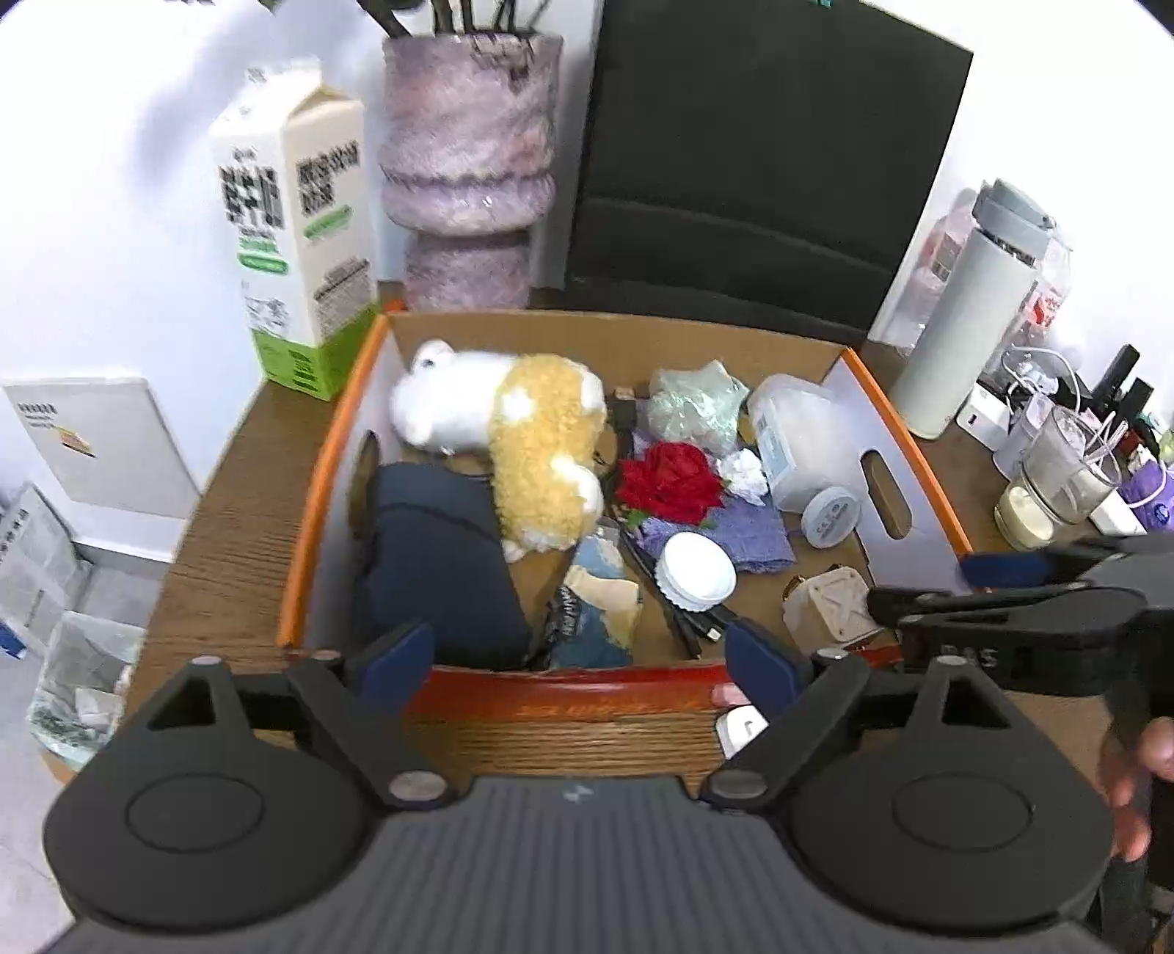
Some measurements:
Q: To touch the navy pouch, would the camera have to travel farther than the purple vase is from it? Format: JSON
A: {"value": "no"}
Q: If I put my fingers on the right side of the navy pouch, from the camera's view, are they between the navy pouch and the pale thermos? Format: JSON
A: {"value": "yes"}
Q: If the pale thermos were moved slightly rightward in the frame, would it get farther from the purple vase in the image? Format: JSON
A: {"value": "yes"}
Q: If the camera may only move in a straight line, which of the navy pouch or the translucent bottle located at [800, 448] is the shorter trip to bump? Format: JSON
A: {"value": "the navy pouch"}
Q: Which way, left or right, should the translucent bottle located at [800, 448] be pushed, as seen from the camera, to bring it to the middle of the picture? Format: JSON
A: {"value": "left"}
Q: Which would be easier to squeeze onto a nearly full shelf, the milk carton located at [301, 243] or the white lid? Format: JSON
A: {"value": "the white lid"}
